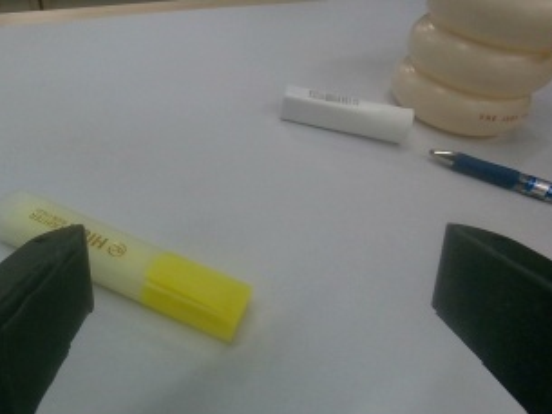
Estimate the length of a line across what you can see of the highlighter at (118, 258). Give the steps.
Physical size ≈ 2.3 cm
Endpoints: (106, 286), (129, 235)
Size in the image = √((129 - 106)² + (286 - 235)²) = 56 px
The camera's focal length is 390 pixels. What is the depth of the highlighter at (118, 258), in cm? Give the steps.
Depth = focal length · physical size / size in the image = 390 · 2.3 / 56 = 16.0 cm
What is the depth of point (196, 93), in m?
0.300
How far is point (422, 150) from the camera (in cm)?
27.7
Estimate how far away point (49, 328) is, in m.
0.072
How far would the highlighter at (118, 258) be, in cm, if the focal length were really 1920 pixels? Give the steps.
Depth = focal length · physical size / size in the image = 1920 · 2.3 / 56 = 78.9 cm
